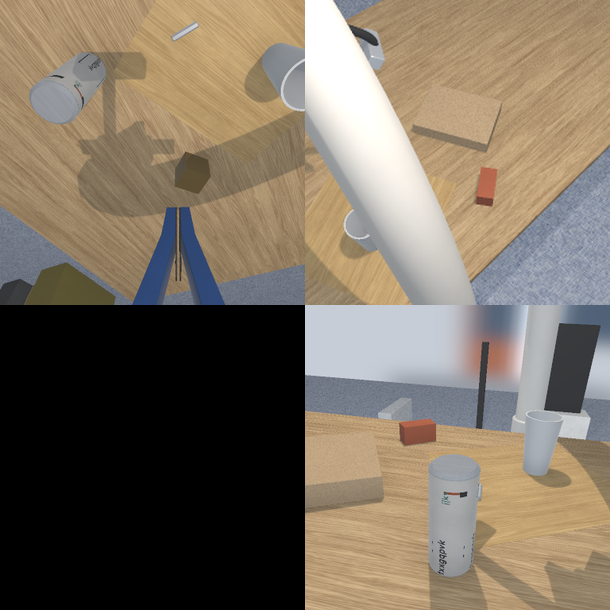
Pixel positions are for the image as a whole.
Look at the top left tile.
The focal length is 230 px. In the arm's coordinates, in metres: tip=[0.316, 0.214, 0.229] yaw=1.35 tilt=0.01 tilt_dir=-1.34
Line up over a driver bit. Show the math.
Driver bit: at (185, 30)
Spot straight below the gripper: (178, 62)
Offset right in the picture ≈ 0.010 m
Offset up in the picture ≈ 0.046 m
Picture right, in the arm's axes = (cos(yaw), sin(yaw)) = (cos(1.35), sin(1.35)) = (0.219, 0.976)
Picture up, in the arm's axes = (-sin(yaw), cos(yaw)) = (-0.976, 0.219)
Move = offset right × picture right + offset up × picture up = 0.010 × (0.219, 0.976) + 0.046 × (-0.976, 0.219) = (-0.043, 0.020) m
New position = tip + move = (0.316, 0.214) + (-0.043, 0.020) = (0.273, 0.234) m
Length of the move = √((-0.043)² + 0.020²) = 0.047 m
Lined up to begin with (within 0.02 m)? 0.047 ≥ 0.02, so no
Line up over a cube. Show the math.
Cube: at (192, 173)
Spot straight below the gripper: (178, 62)
Offset right in the picture ≈ 0.026 m
Offset up in the picture ≈ -0.184 m
Picture right, in the arm's axes = (cos(yaw), sin(yaw)) = (cos(1.35), sin(1.35)) = (0.219, 0.976)
Picture up, in the arm's axes = (-sin(yaw), cos(yaw)) = (-0.976, 0.219)
Move = offset right × picture right + offset up × picture up = 0.026 × (0.219, 0.976) + (-0.184) × (-0.976, 0.219) = (0.185, -0.015) m
New position = tip + move = (0.316, 0.214) + (0.185, -0.015) = (0.501, 0.199) m
Length of the move = √(0.185² + (-0.015)²) = 0.186 m
Lined up to begin with (within 0.02 m)? 0.186 ≥ 0.02, so no
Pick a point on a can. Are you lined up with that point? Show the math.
Can: at (68, 89)
Spot straight below the gripper: (178, 62)
Offset right in the picture ≈ -0.120 m
Offset up in the picture ≈ 0.008 m (measured parallel to the ground, though from here the point appears below the landing spot)
Picture right, in the arm's axes = (cos(yaw), sin(yaw)) = (cos(1.35), sin(1.35)) = (0.219, 0.976)
Picture up, in the arm's axes = (-sin(yaw), cos(yaw)) = (-0.976, 0.219)
Move = offset right × picture right + offset up × picture up = -0.120 × (0.219, 0.976) + 0.008 × (-0.976, 0.219) = (-0.034, -0.115) m
New position = tip + move = (0.316, 0.214) + (-0.034, -0.115) = (0.282, 0.099) m
Length of the move = √((-0.034)² + (-0.115)²) = 0.120 m
Lined up (within 0.02 m)? 0.120 ≥ 0.02, so no
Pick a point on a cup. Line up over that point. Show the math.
Cup: at (304, 78)
Spot straight below the gripper: (178, 62)
Offset right in the picture ≈ 0.176 m
Offset up in the picture ≈ -0.007 m
Picture right, in the arm's axes = (cos(yaw), sin(yaw)) = (cos(1.35), sin(1.35)) = (0.219, 0.976)
Picture up, in the arm's axes = (-sin(yaw), cos(yaw)) = (-0.976, 0.219)
Move = offset right × picture right + offset up × picture up = 0.176 × (0.219, 0.976) + (-0.007) × (-0.976, 0.219) = (0.045, 0.170) m
New position = tip + move = (0.316, 0.214) + (0.045, 0.170) = (0.361, 0.384) m
Length of the move = √(0.045² + 0.170²) = 0.176 m
Lined up to begin with (within 0.02 m)? 0.176 ≥ 0.02, so no
